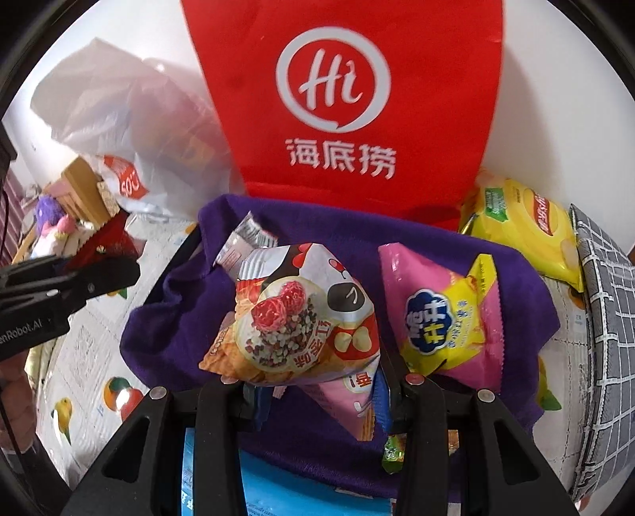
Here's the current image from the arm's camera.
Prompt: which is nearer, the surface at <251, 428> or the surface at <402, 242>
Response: the surface at <251, 428>

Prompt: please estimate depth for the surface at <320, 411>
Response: 15.4 centimetres

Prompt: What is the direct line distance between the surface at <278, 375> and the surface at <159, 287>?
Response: 19.4 centimetres

